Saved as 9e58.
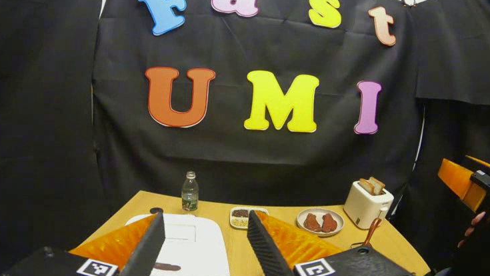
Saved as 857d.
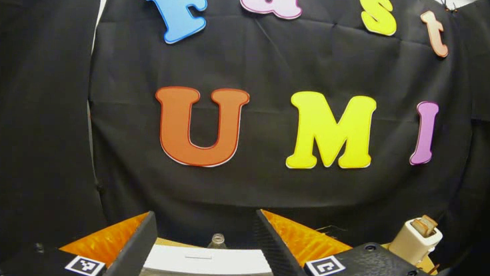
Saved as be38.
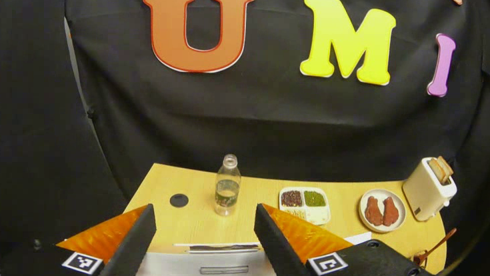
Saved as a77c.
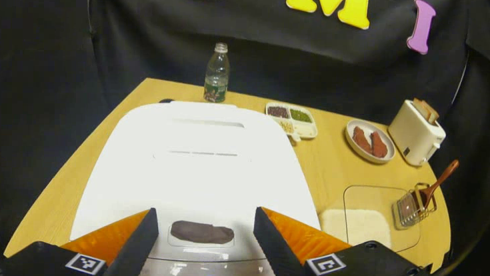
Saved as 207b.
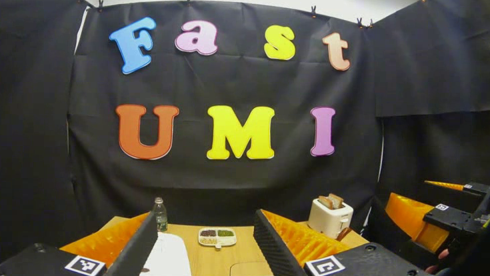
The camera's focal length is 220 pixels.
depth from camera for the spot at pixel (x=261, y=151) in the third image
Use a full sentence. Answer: In camera coordinates, the spot at pixel (x=261, y=151) in the third image has a depth of 724 mm.
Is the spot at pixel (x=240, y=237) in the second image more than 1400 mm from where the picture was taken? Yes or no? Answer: No.
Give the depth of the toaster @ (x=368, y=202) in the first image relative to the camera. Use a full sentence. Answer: Measured from the camera, the toaster @ (x=368, y=202) in the first image is 627 mm away.
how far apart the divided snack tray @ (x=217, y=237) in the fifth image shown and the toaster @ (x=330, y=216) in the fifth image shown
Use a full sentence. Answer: A string stretched from the divided snack tray @ (x=217, y=237) in the fifth image shown to the toaster @ (x=330, y=216) in the fifth image shown would measure 437 mm.
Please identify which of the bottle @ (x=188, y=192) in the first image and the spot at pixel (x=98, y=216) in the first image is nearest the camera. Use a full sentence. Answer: Depth-wise, of the bottle @ (x=188, y=192) in the first image and the spot at pixel (x=98, y=216) in the first image, the nearer is the bottle @ (x=188, y=192) in the first image.
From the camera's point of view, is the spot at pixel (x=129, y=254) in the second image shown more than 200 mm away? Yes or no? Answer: No.
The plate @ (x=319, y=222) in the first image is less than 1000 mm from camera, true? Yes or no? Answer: Yes.
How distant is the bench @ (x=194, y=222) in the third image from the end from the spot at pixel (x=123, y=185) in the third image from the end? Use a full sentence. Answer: The distance from the spot at pixel (x=123, y=185) in the third image from the end to the bench @ (x=194, y=222) in the third image from the end is 541 mm.
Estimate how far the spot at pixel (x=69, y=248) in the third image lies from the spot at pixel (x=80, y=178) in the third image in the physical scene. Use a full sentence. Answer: Between the spot at pixel (x=80, y=178) in the third image and the spot at pixel (x=69, y=248) in the third image, the distance is 750 mm.
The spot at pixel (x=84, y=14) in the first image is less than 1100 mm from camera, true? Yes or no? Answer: Yes.
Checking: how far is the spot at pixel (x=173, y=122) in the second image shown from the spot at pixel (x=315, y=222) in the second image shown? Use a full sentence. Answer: From the spot at pixel (x=173, y=122) in the second image shown to the spot at pixel (x=315, y=222) in the second image shown it is 657 mm.
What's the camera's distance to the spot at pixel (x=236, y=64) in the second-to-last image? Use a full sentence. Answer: Along the camera's viewing axis, the spot at pixel (x=236, y=64) in the second-to-last image is 693 mm out.
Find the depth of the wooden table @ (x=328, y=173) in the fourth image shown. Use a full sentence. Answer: The distance between the lens and the wooden table @ (x=328, y=173) in the fourth image shown is 462 mm.
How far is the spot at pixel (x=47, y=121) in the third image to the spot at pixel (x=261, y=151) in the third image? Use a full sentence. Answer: The segment joining the spot at pixel (x=47, y=121) in the third image and the spot at pixel (x=261, y=151) in the third image has a length of 716 mm.
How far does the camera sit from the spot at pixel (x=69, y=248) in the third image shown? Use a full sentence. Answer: The scene depth at the spot at pixel (x=69, y=248) in the third image shown is 66 mm.
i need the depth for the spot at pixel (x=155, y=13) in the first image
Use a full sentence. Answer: Relative to the camera, the spot at pixel (x=155, y=13) in the first image sits at a depth of 756 mm.
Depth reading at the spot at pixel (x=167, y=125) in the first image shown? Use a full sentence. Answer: By my estimate, the spot at pixel (x=167, y=125) in the first image shown is 871 mm from the camera.
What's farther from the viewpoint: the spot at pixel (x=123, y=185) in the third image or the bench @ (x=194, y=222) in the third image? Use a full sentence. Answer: In terms of distance to the camera, between the spot at pixel (x=123, y=185) in the third image and the bench @ (x=194, y=222) in the third image the larger belongs to the spot at pixel (x=123, y=185) in the third image.
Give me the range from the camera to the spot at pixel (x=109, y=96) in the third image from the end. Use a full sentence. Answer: From the lens, the spot at pixel (x=109, y=96) in the third image from the end is about 586 mm away.
